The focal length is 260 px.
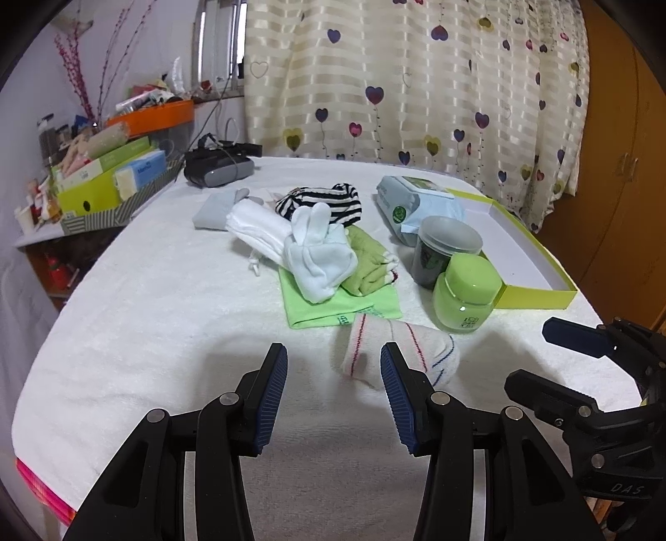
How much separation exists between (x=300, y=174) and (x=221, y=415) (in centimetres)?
52.0

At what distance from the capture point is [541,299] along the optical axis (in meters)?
0.232

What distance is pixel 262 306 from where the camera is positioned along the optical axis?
0.744ft

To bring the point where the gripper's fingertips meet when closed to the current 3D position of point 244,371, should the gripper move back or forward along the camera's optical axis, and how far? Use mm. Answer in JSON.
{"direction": "forward", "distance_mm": 45}

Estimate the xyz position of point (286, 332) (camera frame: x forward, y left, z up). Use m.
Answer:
(0.207, 0.038, -0.041)

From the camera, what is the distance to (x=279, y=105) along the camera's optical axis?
0.599 m

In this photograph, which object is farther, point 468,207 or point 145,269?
point 468,207

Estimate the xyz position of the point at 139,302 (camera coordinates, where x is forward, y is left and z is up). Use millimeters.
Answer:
(214, 203, -21)

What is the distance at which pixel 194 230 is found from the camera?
0.323m

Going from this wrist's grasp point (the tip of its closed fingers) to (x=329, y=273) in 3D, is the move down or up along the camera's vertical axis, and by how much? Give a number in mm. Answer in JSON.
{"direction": "up", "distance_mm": 42}

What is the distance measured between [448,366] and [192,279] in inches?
9.93

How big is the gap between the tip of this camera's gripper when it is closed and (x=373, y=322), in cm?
4.5

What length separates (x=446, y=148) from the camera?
74.6 cm

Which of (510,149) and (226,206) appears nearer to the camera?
(226,206)

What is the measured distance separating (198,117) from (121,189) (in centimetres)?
46.5

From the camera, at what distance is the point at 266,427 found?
76mm

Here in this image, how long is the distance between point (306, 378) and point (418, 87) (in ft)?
2.818

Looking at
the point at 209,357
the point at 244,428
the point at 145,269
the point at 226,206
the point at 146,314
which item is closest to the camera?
the point at 244,428

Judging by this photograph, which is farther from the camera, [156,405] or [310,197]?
[310,197]

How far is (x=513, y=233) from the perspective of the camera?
37.6 centimetres

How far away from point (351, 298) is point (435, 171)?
794 mm

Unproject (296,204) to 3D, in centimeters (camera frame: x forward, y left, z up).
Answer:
(24.1, 3.5, 7.6)

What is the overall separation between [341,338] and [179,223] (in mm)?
308

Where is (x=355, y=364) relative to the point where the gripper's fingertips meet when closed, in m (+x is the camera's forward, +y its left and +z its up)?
(0.027, -0.015, -0.018)

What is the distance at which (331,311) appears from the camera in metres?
0.223

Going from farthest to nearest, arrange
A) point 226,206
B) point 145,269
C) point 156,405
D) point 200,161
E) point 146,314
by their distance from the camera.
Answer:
point 200,161 > point 226,206 > point 145,269 > point 146,314 > point 156,405

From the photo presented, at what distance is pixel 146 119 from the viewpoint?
48.0 centimetres
